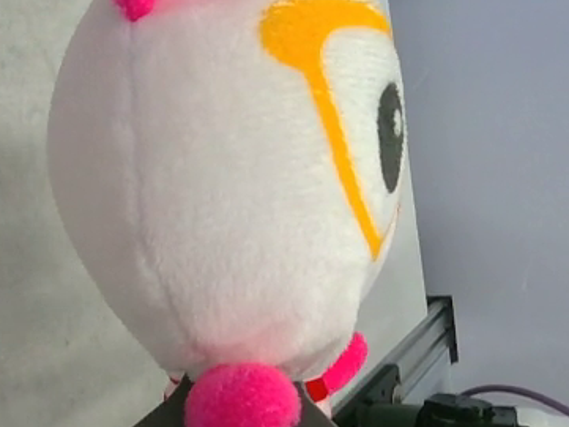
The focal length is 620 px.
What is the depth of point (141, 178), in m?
0.093
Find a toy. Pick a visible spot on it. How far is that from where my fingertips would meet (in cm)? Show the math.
Where the fingertips would meet: pixel (254, 359), depth: about 14.9 cm
Toy: pixel (227, 122), depth: about 9.3 cm
Forward = object depth - fingertip depth = 9.3 - 14.9 = -5.6 cm
Right of the fingertips: about -0.2 cm
Down from the fingertips: about -4.2 cm
Straight-line distance = sqrt(forward^2 + right^2 + down^2) = sqrt((-5.6)^2 + (-0.2)^2 + (-4.2)^2) = 7.0 cm
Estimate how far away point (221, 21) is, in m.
0.094
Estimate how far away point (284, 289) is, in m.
0.097
